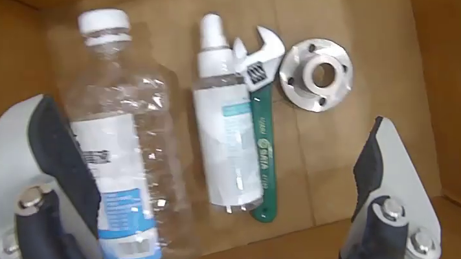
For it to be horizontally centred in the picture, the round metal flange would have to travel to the left.
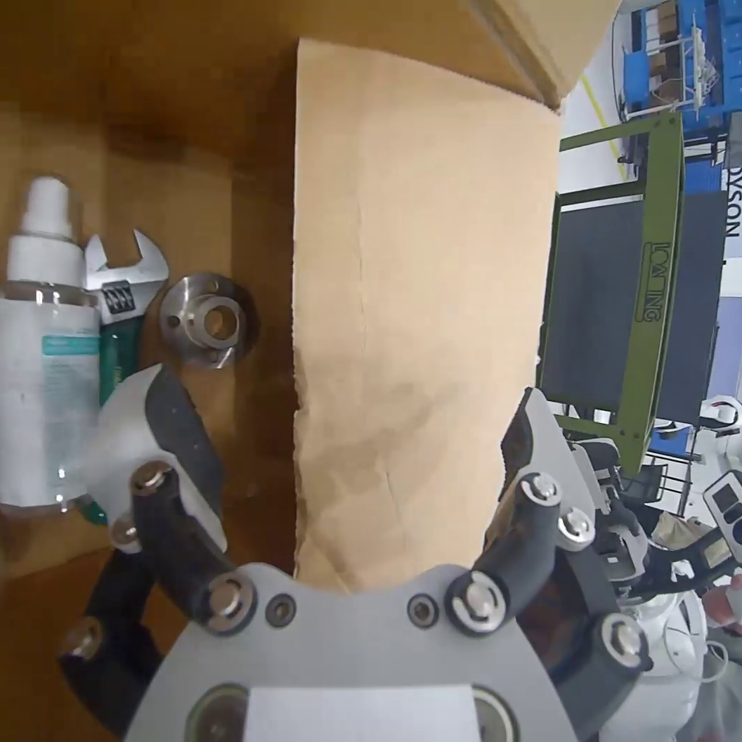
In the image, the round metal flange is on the left.
